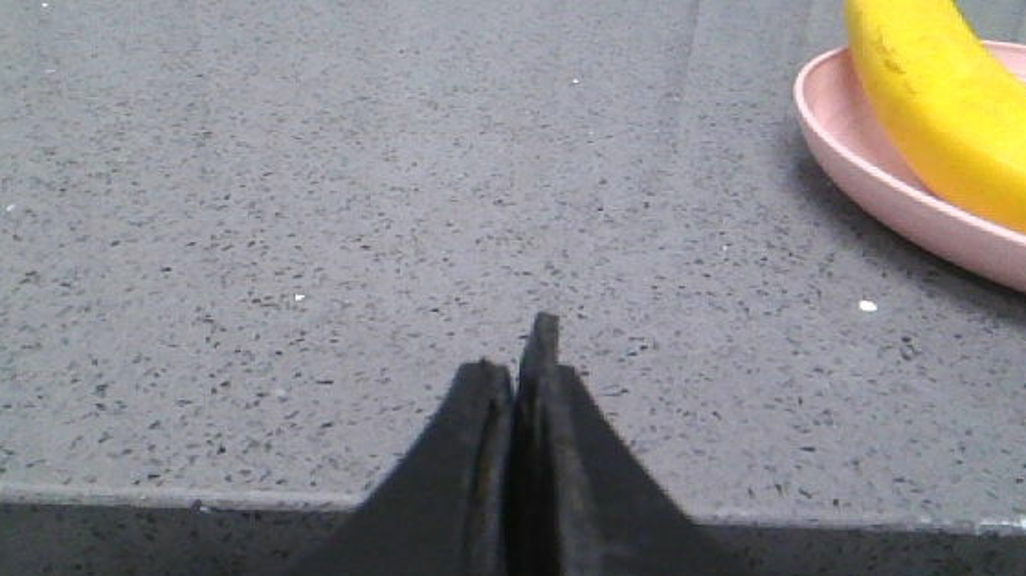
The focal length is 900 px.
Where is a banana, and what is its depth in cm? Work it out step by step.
Position in the image: (984, 140)
Edge pixels: (922, 179), (1017, 77)
Size in the image = √((1017 − 922)² + (179 − 77)²) = 139 px
Physical size ≈ 4.4 cm
Distance = focal length × physical size / size in the image = 900 × 4.4 / 139 = 28.5 cm
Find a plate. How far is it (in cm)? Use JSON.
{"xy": [885, 180], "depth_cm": 26.3}
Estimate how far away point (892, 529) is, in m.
0.189
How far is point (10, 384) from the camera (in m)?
0.208
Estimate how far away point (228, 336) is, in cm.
22.7
